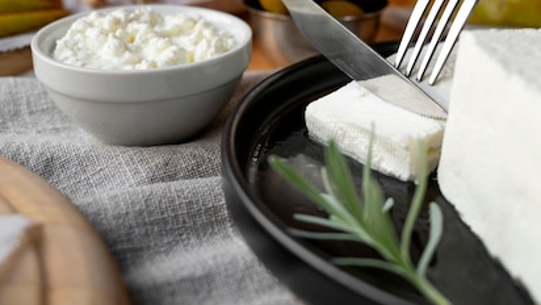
The cottage cheese located at (139, 40) has a depth from the camera of 520 mm.
For the white ceramic bowl located at (145, 90) versus the rosemary sprig located at (369, 220), closer to the camera is the rosemary sprig.
The range from the camera to the spot at (105, 132) is 513 mm.
In this image, the depth of the knife located at (338, 38) is roughly 530 mm.
The distance from the camera to the spot at (112, 176) is 494 mm.
Straight-line distance, the cottage cheese located at (139, 40) to the knife located at (338, 38): 89 mm.
The depth of the spot at (367, 25) is 612 mm.
The rosemary sprig located at (369, 220) and the white ceramic bowl located at (145, 90) sit about 129 mm from each other.
